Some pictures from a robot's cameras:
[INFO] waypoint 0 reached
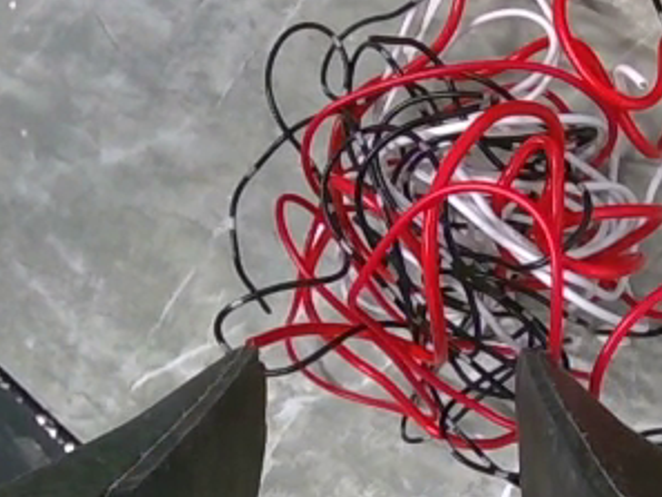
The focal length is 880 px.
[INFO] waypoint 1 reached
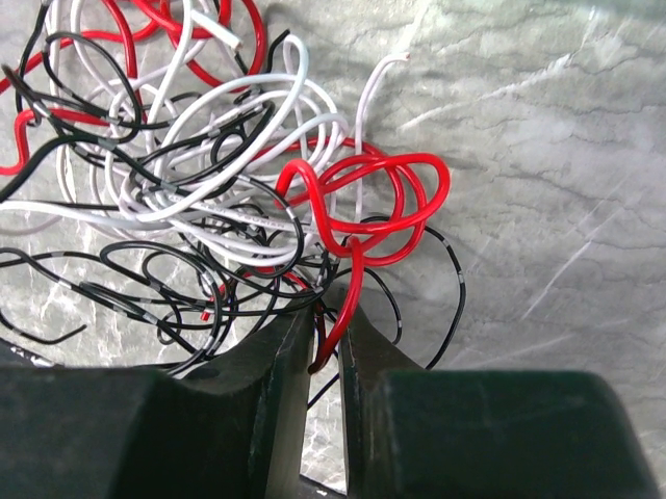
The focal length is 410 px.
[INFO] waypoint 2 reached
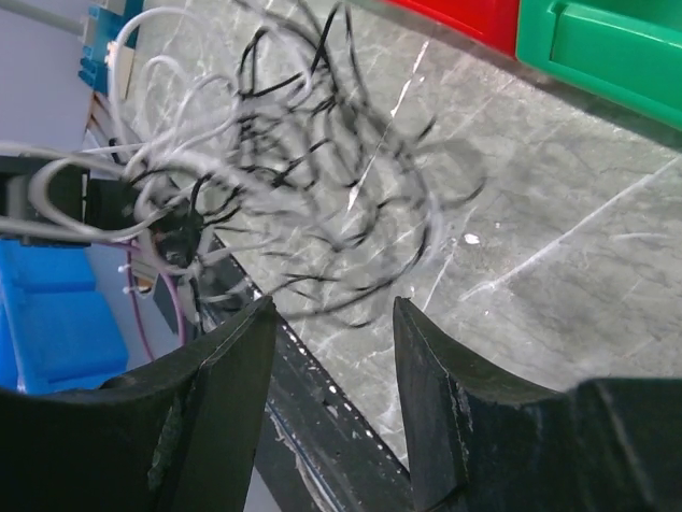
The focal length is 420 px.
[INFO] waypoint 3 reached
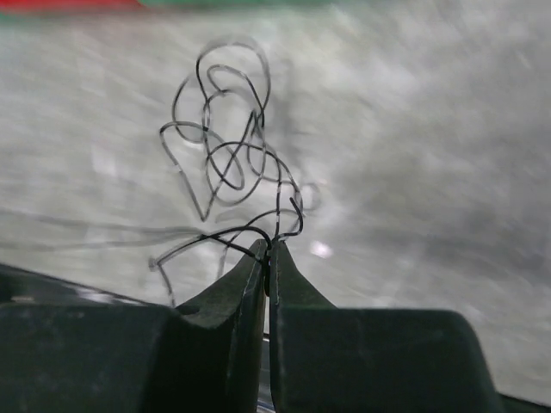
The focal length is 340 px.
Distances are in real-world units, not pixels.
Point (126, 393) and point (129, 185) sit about twenty-seven centimetres from each other.
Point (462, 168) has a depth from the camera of seventeen centimetres.
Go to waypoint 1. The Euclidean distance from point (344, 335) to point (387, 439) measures seven centimetres.
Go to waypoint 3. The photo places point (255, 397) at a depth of eight centimetres.
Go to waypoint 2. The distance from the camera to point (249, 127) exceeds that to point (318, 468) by seven centimetres.
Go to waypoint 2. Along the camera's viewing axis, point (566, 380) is nineteen centimetres out.
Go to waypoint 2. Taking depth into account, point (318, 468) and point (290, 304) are twelve centimetres apart.
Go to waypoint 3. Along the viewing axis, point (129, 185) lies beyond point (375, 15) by ten centimetres.
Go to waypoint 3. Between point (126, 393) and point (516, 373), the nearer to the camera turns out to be point (126, 393).
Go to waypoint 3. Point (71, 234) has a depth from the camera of thirty-two centimetres.
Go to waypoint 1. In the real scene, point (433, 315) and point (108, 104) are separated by fourteen centimetres, point to point.
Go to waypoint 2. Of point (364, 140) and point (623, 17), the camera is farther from point (364, 140).
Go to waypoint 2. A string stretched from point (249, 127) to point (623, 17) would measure twenty-nine centimetres.
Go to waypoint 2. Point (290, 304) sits thirty-two centimetres from the camera.
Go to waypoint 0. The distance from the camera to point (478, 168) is twenty centimetres.
